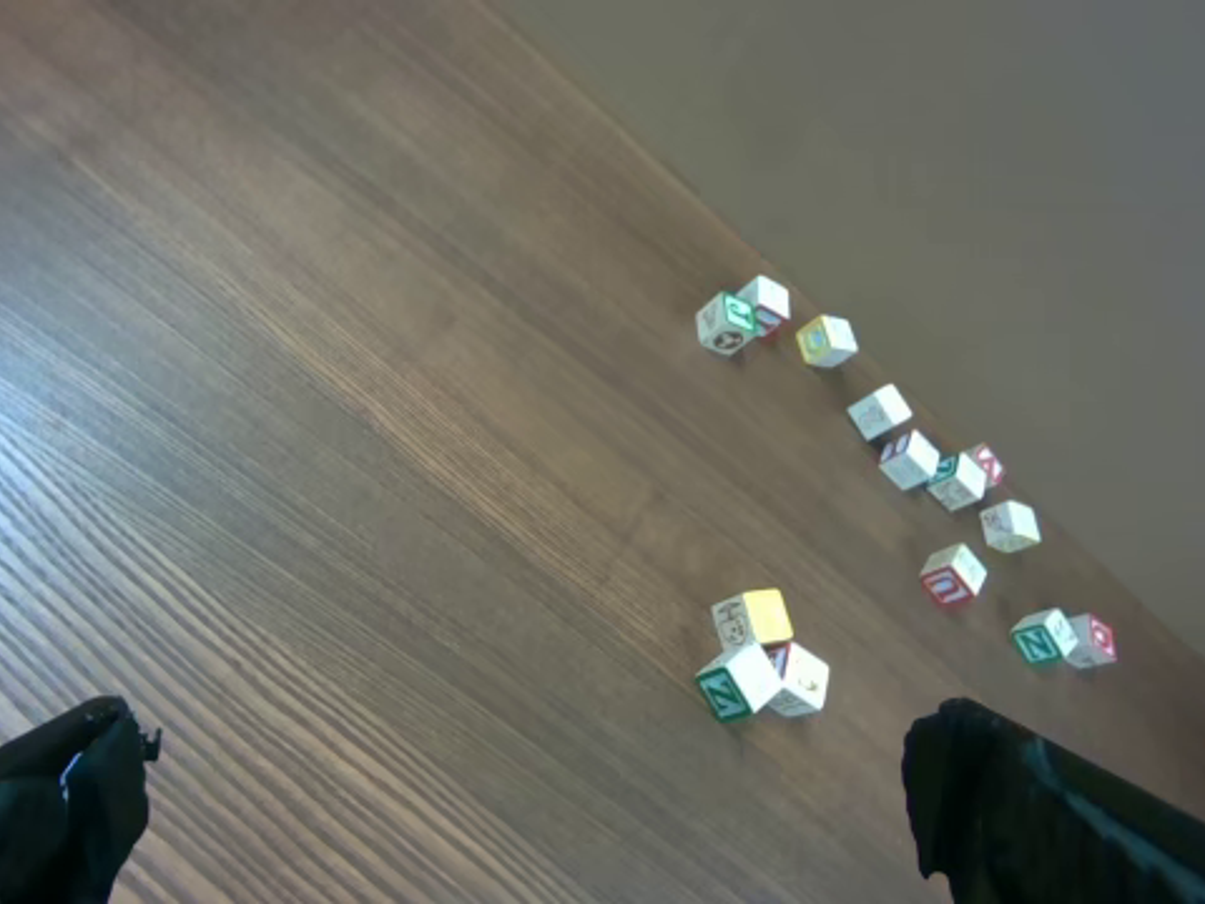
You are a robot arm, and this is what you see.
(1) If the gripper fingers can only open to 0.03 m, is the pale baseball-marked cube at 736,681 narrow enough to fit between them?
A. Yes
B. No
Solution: B
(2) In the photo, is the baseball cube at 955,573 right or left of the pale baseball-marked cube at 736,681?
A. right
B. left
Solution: A
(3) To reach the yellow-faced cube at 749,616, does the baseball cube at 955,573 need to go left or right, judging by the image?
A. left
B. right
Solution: A
